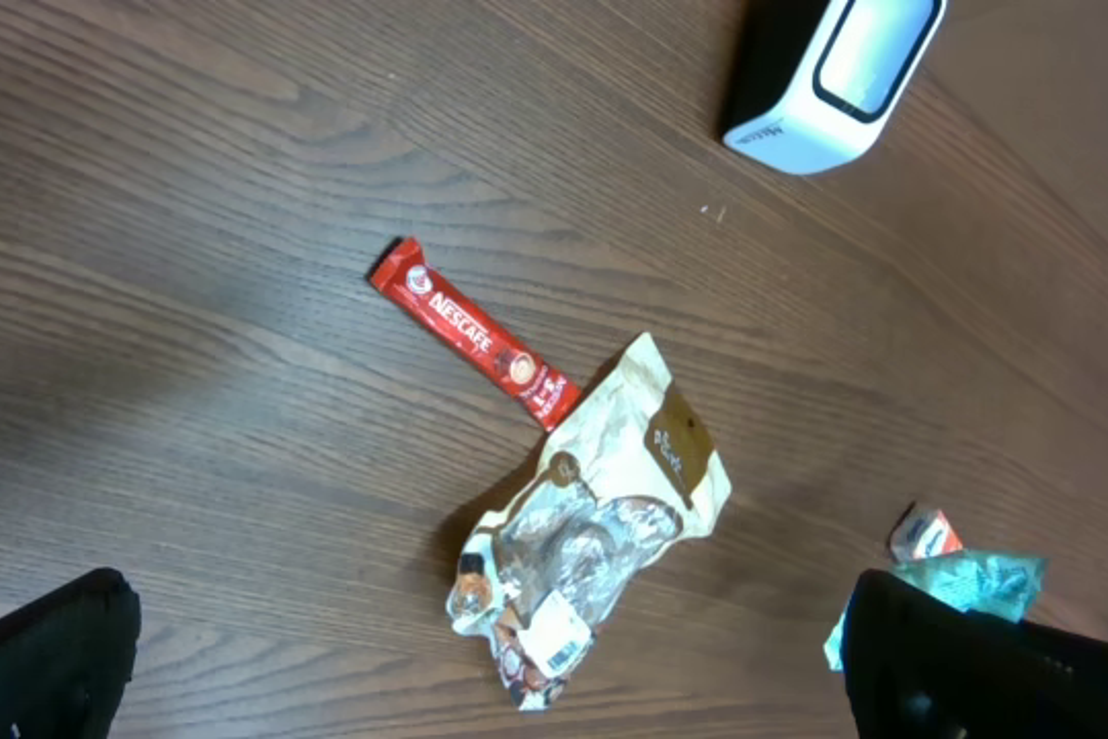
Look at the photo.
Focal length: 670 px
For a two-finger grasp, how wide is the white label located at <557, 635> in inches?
My estimate is 1.5 inches.
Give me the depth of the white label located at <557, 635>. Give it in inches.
16.4 inches or so.
